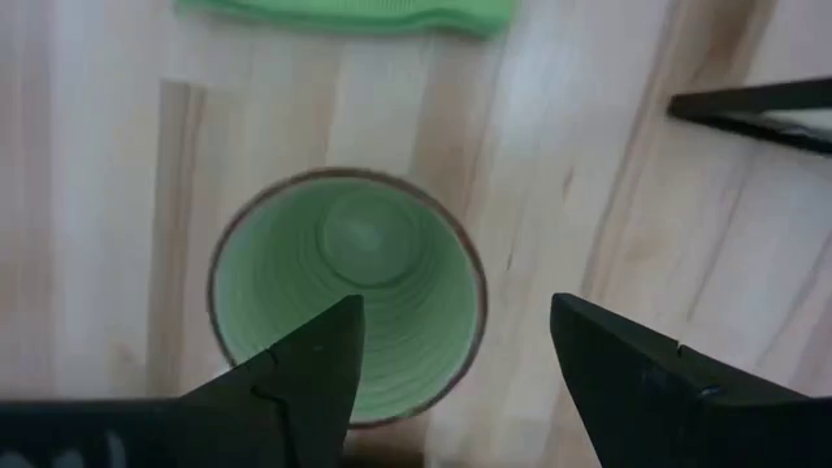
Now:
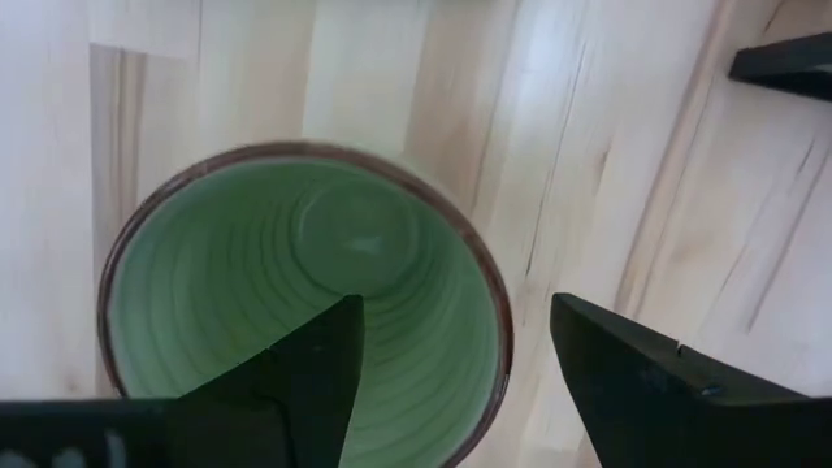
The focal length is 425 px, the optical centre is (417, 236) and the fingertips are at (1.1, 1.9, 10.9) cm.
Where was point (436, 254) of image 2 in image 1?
[434, 249]
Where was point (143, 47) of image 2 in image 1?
[204, 83]
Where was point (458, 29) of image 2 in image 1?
[454, 71]
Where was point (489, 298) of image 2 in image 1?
[476, 279]
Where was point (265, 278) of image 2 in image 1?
[299, 269]
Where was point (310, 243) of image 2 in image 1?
[333, 242]
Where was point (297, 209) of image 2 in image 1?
[323, 215]
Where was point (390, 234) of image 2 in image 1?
[397, 233]
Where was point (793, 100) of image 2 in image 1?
[720, 135]
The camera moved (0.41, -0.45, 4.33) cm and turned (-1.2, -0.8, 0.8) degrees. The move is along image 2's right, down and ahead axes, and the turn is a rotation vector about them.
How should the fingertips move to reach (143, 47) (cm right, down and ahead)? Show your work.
Match in image 1: (204, 83)
Lens distortion: small
With the camera's turn undone = (204, 83) rotated by (1.2, 0.8, -0.8) degrees = (208, 77)
Disparity in x = 208 - 143 = 65 px
Pixels from centre = 208 - 417 = -209 px
Depth = (focal length · move right - pixels from centre · move ahead) / disparity = (425 · 0.41 - (-209) · 4.33) / 65 = (174.25 - (-904.97)) / 65 = 1079.22 / 65 = 16.6 cm
Right of the camera ≈ -10.8 cm
Down from the camera ≈ -7.5 cm
From the fingertips = (right, down, depth) - fingertips = (-10.8, -7.5, 16.6) - (1.1, 1.9, 10.9) = (-11.9, -9.4, 5.7) cm
Between the fingers? no
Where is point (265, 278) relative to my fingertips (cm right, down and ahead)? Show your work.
Match in image 1: (299, 269)
Lens distortion: small
With the camera's turn undone = (299, 269) rotated by (1.2, 0.8, -0.8) degrees = (306, 262)
Disparity in x = 306 - 265 = 41 px
Pixels from centre = 306 - 417 = -111 px
Depth = (focal length · move right - pixels from centre · move ahead) / disparity = (425 · 0.41 - (-111) · 4.33) / 41 = (174.25 - (-480.63)) / 41 = 654.88 / 41 = 16.0 cm
Right of the camera = (x - centre x) · depth / focal length = (265 - 417) · 16.0 / 425 = -5.7 cm
Down from the camera = (y - centre y) · depth / focal length = (278 - 236) · 16.0 / 425 = 1.6 cm
From the fingertips = (right, down, depth) - fingertips = (-5.7, 1.6, 16.0) - (1.1, 1.9, 10.9) = (-6.8, -0.3, 5.1) cm
Between the fingers? no
